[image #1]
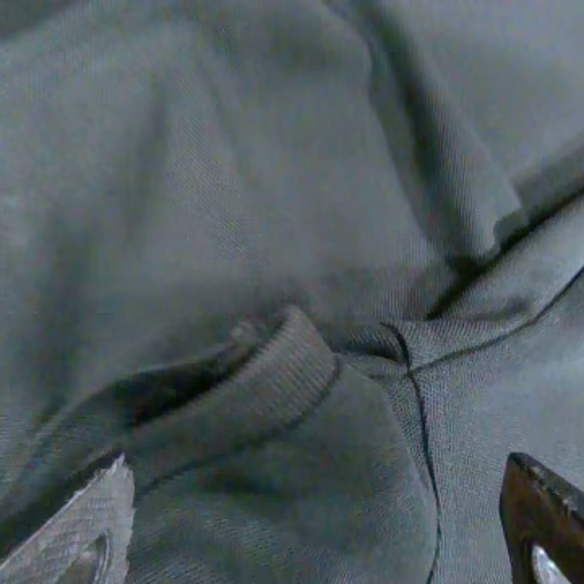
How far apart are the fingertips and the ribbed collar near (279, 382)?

The ribbed collar near (279, 382) is 3.9 cm away.

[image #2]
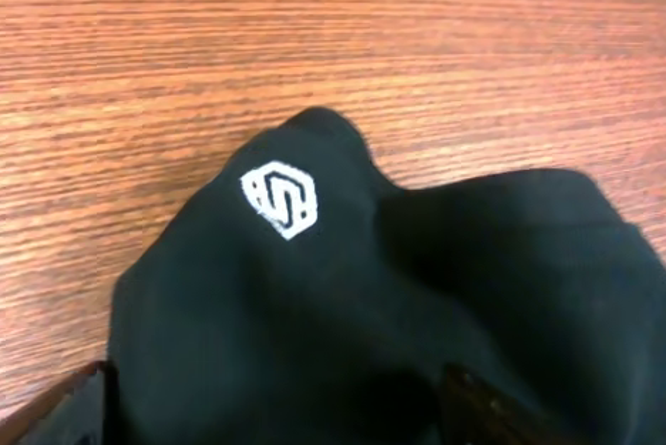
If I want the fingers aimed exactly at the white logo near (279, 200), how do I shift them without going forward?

Go 0.1 cm right and 2.5 cm up.

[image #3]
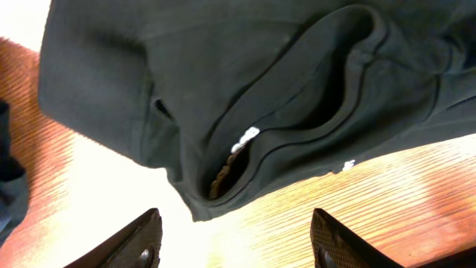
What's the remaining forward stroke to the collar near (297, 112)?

8.7 cm.

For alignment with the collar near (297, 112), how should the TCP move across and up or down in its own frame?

Shift it 4.2 cm right and 1.2 cm up.

